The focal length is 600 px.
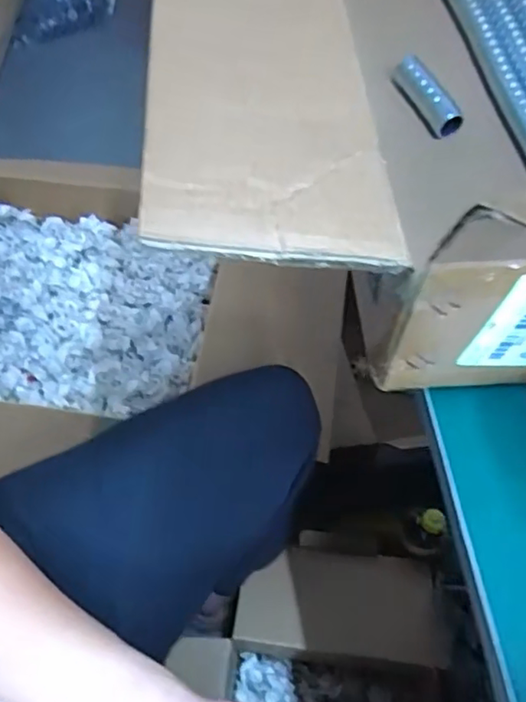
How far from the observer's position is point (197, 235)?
0.254m

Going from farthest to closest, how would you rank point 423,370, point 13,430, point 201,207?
point 13,430 → point 423,370 → point 201,207

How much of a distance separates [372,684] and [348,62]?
85.9 centimetres

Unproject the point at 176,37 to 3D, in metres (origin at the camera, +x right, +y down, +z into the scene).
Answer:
(-0.124, -0.445, 0.855)

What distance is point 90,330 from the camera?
0.902m

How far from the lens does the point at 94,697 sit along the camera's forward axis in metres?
0.351

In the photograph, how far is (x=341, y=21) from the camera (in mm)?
663

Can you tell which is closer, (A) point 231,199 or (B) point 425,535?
(A) point 231,199

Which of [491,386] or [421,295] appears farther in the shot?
[491,386]

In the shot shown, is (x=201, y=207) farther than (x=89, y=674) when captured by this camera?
No

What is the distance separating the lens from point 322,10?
0.665 m

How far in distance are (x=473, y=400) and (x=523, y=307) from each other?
8.7 cm

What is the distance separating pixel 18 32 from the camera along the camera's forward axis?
1.767 m

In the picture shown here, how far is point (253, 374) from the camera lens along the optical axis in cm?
60.5

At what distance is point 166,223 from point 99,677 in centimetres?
28.0

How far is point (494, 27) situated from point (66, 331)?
682 millimetres

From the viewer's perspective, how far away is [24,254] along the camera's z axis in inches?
39.64

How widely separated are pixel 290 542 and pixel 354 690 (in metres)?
0.259

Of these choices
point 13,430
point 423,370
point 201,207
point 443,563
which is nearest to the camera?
point 201,207

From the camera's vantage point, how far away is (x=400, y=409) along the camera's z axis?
115.1cm

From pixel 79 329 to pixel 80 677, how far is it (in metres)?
0.626

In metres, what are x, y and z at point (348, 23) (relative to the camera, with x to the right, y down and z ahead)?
(0.091, -0.350, 0.651)

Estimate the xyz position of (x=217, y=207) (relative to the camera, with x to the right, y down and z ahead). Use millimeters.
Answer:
(-20, -63, 263)
